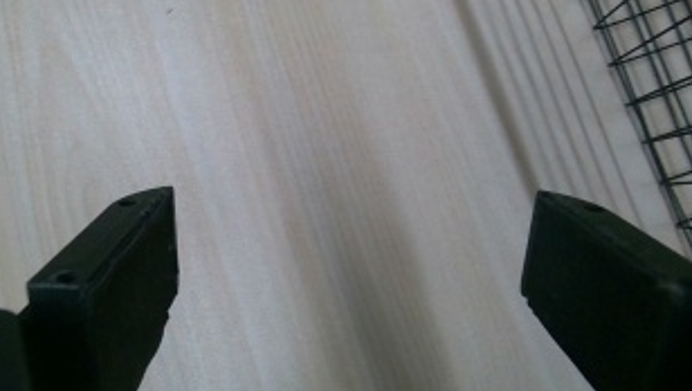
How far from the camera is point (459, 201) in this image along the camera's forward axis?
0.159 meters

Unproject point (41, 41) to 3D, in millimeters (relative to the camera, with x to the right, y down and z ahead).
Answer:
(-108, -55, 162)

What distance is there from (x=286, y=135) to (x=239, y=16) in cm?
4.4

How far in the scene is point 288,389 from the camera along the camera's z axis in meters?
0.157

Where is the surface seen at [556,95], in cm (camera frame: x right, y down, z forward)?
(6.7, -3.2, 16.1)

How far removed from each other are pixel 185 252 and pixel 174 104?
1.98 inches

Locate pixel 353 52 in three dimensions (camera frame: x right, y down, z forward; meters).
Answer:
(0.002, -0.047, 0.161)

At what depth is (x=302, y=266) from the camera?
15.8 centimetres

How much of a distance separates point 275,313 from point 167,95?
8.2 cm

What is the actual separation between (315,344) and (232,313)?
1.13 inches

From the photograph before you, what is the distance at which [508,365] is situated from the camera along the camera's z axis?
0.157 m

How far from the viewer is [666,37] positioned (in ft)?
0.528

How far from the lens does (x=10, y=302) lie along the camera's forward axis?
6.21 inches

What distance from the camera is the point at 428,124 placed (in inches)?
6.31

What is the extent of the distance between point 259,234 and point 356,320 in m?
0.041

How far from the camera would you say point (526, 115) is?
16.1 centimetres

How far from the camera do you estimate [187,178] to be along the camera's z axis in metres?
0.160

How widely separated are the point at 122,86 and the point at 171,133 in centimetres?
2.5
